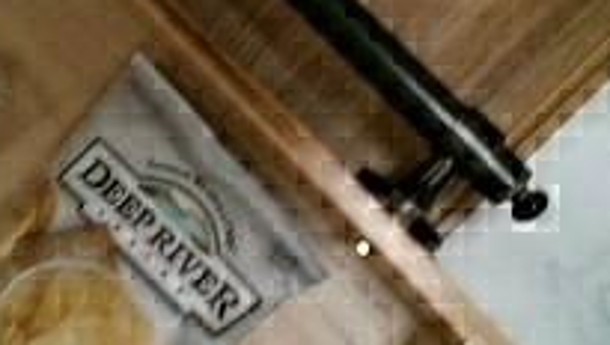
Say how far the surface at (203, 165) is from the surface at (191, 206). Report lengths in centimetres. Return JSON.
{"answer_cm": 2.0}
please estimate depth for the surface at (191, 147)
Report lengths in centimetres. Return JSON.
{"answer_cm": 41.0}
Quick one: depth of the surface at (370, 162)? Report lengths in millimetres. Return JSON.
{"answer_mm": 448}
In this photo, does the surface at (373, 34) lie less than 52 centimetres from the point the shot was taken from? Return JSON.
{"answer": true}
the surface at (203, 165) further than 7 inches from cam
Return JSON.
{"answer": true}
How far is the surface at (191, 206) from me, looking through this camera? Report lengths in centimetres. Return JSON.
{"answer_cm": 40.3}
